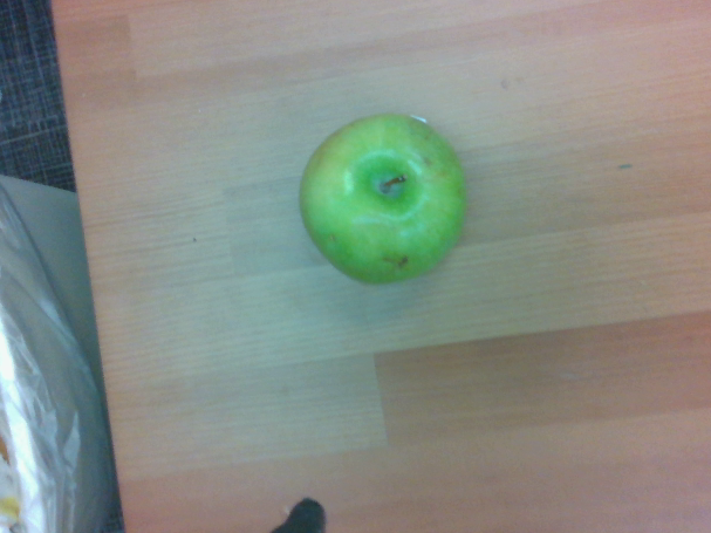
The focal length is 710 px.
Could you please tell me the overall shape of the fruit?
Round, with a dimpled top
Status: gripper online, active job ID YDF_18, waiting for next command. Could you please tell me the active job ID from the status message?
YDF_18
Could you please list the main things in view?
A green apple, a wooden surface, clear plastic at the left, a dark tip at the bottom edge
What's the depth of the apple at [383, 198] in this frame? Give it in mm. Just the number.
267
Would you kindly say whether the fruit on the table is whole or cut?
It is whole
